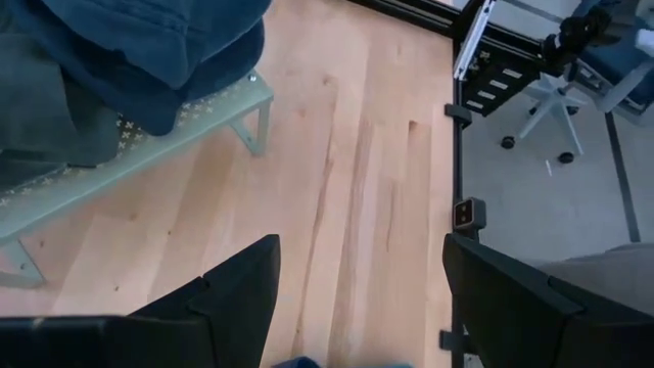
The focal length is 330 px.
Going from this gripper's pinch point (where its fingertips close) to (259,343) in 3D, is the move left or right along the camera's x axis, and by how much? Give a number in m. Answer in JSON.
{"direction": "left", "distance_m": 0.029}

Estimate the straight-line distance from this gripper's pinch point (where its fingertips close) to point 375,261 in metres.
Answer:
0.401

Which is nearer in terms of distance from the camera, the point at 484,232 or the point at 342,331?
the point at 342,331

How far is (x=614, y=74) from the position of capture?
4.593 ft

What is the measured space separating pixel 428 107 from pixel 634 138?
7.696 ft

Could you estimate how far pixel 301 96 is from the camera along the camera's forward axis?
57.0cm

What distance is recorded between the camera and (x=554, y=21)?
2528 mm

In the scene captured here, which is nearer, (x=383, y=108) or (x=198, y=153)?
(x=198, y=153)

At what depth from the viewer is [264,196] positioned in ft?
1.595

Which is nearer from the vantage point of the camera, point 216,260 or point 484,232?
point 216,260

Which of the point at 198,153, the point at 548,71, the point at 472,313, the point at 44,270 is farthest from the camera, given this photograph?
the point at 548,71

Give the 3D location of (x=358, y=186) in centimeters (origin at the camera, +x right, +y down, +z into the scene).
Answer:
(4.6, -0.1, 53.4)

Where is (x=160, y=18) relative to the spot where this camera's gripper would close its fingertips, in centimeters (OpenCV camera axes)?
(-12.4, -13.3, 11.2)

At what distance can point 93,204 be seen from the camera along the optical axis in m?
0.421

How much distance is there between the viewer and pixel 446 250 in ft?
0.347

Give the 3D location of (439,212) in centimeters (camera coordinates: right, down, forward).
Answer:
(18.6, 4.2, 55.8)

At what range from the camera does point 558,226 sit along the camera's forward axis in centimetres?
170.4

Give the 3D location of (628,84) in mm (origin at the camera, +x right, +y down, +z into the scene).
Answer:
(1221, -421, 1338)

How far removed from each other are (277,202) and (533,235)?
1610mm

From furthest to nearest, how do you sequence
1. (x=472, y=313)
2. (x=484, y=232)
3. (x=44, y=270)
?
(x=484, y=232) → (x=44, y=270) → (x=472, y=313)

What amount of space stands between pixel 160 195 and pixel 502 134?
6.097 feet

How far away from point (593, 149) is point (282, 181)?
2258 mm

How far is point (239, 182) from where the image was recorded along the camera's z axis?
0.485 meters

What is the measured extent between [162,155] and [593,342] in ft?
1.118

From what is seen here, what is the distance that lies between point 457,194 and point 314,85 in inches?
12.48

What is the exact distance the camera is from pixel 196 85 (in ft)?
1.063

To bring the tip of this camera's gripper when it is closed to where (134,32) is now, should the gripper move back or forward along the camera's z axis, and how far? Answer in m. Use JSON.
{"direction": "forward", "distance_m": 0.112}
